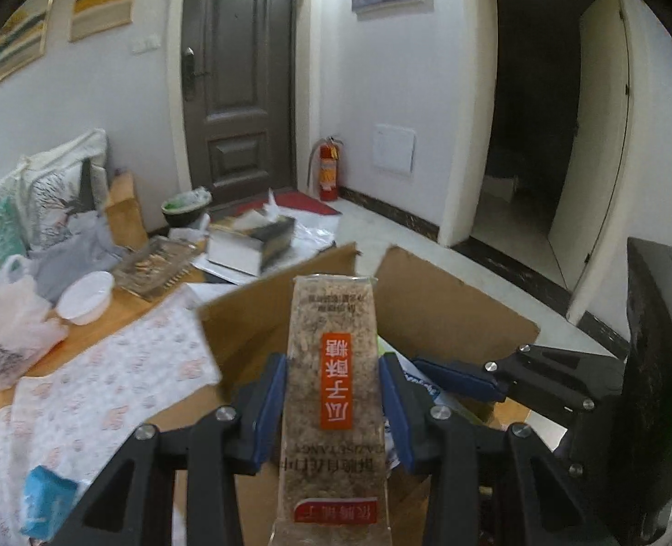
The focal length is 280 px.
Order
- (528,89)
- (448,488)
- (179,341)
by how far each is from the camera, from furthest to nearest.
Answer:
(528,89)
(179,341)
(448,488)

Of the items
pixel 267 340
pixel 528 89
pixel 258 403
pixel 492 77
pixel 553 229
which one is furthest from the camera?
pixel 553 229

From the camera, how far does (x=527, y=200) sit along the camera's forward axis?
243.6 centimetres

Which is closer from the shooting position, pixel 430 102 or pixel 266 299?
pixel 266 299

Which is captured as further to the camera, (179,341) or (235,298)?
(179,341)

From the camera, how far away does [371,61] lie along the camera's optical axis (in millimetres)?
1431

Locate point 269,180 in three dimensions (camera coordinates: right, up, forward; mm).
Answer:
(-535, 761, 2165)

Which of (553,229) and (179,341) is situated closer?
(179,341)

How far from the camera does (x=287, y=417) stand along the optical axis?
0.103 m

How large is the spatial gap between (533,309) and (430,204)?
0.847 m

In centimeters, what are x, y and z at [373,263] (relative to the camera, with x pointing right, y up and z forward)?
(19.7, 5.2, 146.7)

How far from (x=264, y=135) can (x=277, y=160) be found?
0.812 feet

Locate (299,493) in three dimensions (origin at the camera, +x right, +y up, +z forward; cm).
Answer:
(-1.4, -8.3, 8.1)

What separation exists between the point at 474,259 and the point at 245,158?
1744 mm

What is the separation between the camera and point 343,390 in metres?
0.110

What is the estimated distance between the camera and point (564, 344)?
3.112ft

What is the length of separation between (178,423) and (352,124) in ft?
6.650

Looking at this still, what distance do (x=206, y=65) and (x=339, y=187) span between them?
1.406m

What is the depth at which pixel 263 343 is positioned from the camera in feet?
0.656

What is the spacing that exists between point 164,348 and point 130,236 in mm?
733

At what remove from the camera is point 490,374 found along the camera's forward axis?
5.05 inches

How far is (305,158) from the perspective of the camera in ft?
6.895

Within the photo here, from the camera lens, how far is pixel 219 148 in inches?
69.30
